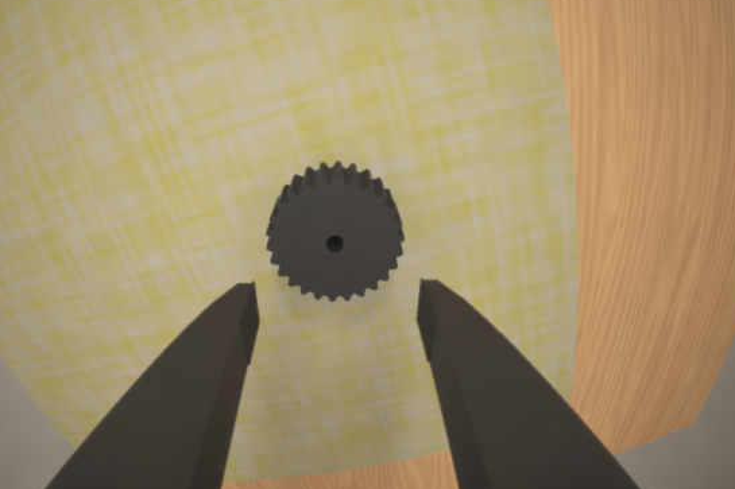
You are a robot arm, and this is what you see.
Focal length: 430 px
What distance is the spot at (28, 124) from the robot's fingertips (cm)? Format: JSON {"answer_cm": 16.8}
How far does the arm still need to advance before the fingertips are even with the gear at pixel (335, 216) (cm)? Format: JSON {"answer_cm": 4.9}
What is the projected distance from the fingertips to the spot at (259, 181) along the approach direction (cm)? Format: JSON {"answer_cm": 7.1}
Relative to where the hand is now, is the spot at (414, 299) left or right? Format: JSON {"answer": "right"}
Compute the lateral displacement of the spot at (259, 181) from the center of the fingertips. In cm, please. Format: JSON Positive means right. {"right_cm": -3.2}
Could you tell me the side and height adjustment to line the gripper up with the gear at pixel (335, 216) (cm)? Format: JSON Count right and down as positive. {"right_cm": -0.1, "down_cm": -0.4}
